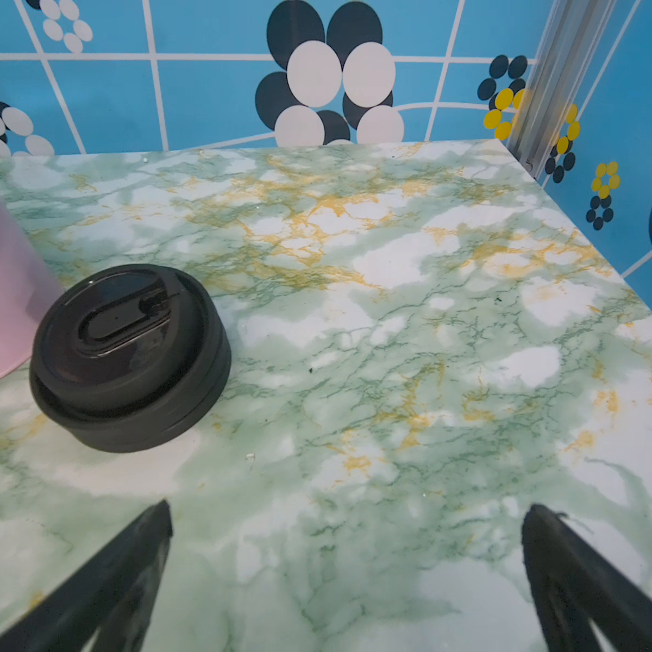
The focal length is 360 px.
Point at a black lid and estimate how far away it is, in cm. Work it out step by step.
Location: (129, 368)
Edges: (90, 277), (164, 441)
Apparent span = sqrt((164 - 90)^2 + (441 - 277)^2) = 180 px
Actual span: about 8.6 cm
Depth = focal length * actual span / apparent span = 360 * 8.6 / 180 = 17.2 cm
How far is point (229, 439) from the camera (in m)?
0.184
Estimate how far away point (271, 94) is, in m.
0.399
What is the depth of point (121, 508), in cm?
16.2
